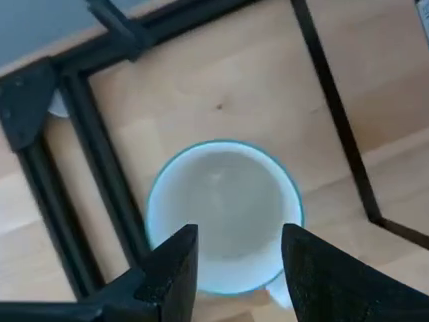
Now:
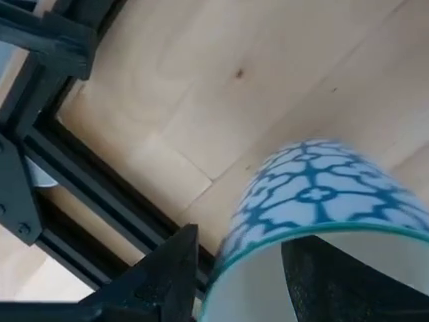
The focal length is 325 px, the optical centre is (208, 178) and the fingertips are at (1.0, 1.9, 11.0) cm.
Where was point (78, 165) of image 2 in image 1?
[91, 113]
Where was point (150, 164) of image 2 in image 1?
[135, 139]
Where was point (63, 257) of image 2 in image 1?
[32, 173]
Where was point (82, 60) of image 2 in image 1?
[137, 51]
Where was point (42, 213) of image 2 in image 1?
[37, 134]
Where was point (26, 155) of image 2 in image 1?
[58, 88]
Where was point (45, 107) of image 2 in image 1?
[92, 67]
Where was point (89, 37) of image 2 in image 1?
[148, 42]
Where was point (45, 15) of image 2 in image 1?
[132, 18]
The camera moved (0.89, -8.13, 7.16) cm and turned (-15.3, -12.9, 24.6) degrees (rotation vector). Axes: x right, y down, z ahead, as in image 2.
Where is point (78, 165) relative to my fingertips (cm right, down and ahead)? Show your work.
Same point in image 1: (91, 113)
Lens distortion: small
With the camera's turn undone = (91, 113) rotated by (15.3, 12.9, -24.6) degrees = (127, 67)
Shift in y = 67 − 165 = -98 px
Pixels from centre = 67 − 178 = -111 px
Depth = (focal length × move down − pixels from centre × move ahead) / shift = (325 × (-8.13) − (-111) × 7.16) / (-98) = (-2642.25 − (-794.76)) / (-98) = -1847.49 / (-98) = 18.9 cm
Right of the camera = (x − centre x) × depth / focal length = (78 − 208) × 18.9 / 325 = -7.6 cm
Down from the camera = (y − centre y) × depth / focal length = (165 − 178) × 18.9 / 325 = -0.8 cm
From the fingertips = (right, down, depth) − fingertips = (-7.6, -0.8, 18.9) − (1.0, 1.9, 11.0) = (-8.6, -2.7, 7.9) cm
Would the fingertips close on that exact spot? no
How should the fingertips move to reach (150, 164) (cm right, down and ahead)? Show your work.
Same point in image 1: (135, 139)
Lens distortion: small
With the camera's turn undone = (135, 139) rotated by (15.3, 12.9, -24.6) degrees = (177, 71)
Shift in y = 71 − 164 = -93 px
Pixels from centre = 71 − 178 = -107 px
Depth = (focal length × move down − pixels from centre × move ahead) / shift = (325 × (-8.13) − (-107) × 7.16) / (-93) = (-2642.25 − (-766.12)) / (-93) = -1876.13 / (-93) = 20.2 cm
Right of the camera = (x − centre x) × depth / focal length = (150 − 208) × 20.2 / 325 = -3.6 cm
Down from the camera = (y − centre y) × depth / focal length = (164 − 178) × 20.2 / 325 = -0.9 cm
From the fingertips = (right, down, depth) − fingertips = (-3.6, -0.9, 20.2) − (1.0, 1.9, 11.0) = (-4.6, -2.8, 9.2) cm
Would the fingertips close on that exact spot? no
